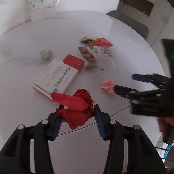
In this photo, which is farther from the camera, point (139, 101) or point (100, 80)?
point (100, 80)

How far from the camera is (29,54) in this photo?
0.239 m

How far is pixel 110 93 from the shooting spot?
223 millimetres

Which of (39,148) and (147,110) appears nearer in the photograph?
(39,148)

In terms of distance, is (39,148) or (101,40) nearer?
(39,148)

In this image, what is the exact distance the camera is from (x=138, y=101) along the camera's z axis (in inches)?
3.93

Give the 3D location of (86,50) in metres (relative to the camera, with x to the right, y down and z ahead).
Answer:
(-0.001, -0.116, 0.244)

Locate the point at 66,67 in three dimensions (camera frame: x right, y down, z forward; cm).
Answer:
(-5.4, -5.2, 21.2)

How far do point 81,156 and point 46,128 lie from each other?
152 millimetres

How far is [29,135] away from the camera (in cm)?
5.5

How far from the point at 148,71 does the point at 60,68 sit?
1.222 ft

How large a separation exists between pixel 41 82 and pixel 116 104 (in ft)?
0.676

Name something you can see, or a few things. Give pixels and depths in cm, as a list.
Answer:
- crumpled red paper wad [78, 107]: 10.0 cm
- white round tabletop [13, 64]: 21.2 cm

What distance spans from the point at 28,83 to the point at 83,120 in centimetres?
20.0

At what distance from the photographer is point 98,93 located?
0.715 feet

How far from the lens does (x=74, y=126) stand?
3.86 inches

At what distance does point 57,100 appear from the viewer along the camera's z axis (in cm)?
10.6

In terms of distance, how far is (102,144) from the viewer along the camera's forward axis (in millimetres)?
165
